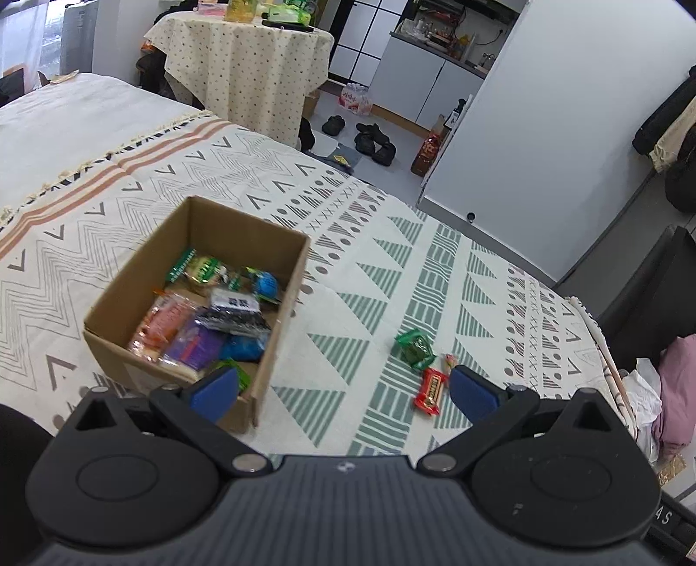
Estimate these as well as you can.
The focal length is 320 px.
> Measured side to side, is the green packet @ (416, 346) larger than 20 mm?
yes
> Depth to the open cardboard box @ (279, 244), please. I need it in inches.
14 in
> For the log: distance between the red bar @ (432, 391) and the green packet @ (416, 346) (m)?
0.06 m
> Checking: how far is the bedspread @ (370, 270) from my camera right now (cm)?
50 cm
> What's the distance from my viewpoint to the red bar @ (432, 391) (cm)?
36 cm
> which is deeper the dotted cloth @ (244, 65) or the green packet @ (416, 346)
the dotted cloth
